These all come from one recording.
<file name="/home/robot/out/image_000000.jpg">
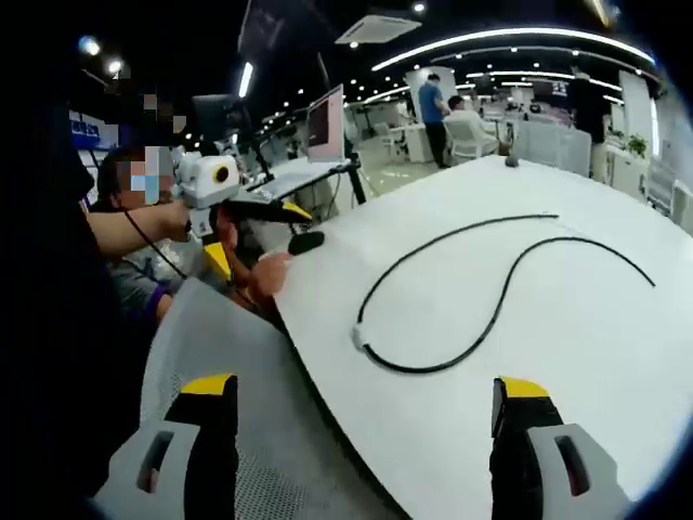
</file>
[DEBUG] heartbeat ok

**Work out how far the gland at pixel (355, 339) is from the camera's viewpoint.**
0.301 metres, roughly.

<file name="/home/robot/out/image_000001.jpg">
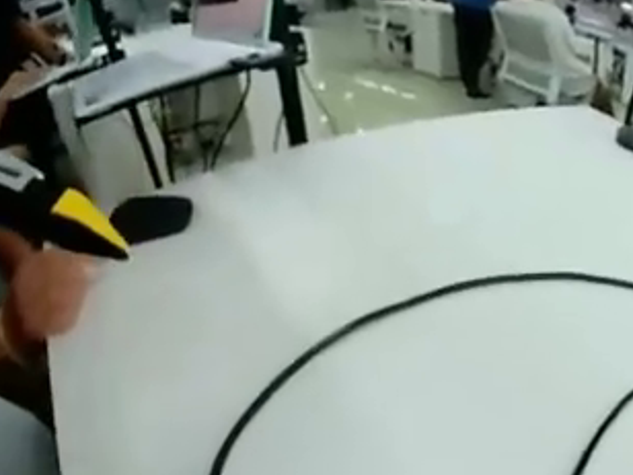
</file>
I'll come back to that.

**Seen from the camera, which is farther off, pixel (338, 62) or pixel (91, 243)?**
Farther: pixel (338, 62)

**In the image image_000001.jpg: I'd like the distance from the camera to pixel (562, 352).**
The camera is 0.297 metres from pixel (562, 352).

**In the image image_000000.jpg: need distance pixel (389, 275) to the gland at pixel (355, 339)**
Looks like 0.135 metres.

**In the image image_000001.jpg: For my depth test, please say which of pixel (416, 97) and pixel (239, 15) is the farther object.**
pixel (416, 97)

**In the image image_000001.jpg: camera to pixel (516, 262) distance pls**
Looks like 0.389 metres.

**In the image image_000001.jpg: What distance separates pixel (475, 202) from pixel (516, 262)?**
The distance is about 0.108 metres.

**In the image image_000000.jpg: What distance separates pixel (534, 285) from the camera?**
Maybe 0.276 metres.

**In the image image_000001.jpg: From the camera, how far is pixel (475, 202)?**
Estimated at 0.479 metres.

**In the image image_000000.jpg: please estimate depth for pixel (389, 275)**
That's 0.389 metres.

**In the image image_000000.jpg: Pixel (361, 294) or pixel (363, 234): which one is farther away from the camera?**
Pixel (363, 234) is the farther one.

